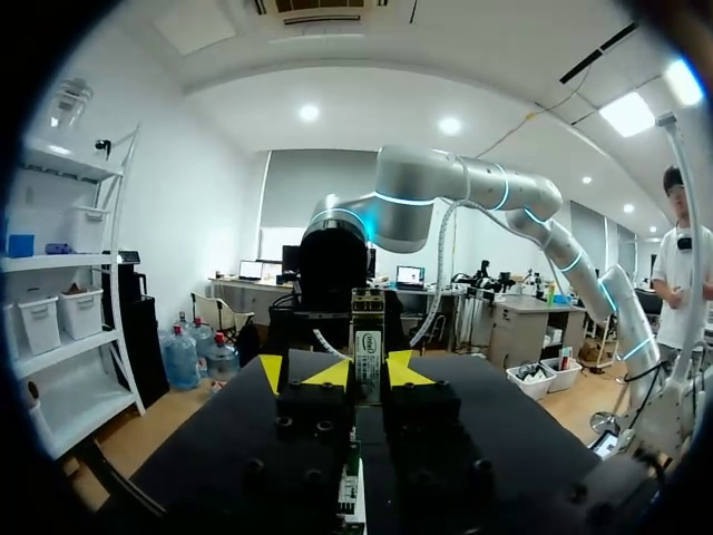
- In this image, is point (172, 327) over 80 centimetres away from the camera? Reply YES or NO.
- YES
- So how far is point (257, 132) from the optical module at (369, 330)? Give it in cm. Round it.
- 313 centimetres
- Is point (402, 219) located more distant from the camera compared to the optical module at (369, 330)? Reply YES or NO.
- YES
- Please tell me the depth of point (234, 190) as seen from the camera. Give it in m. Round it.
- 2.65 metres
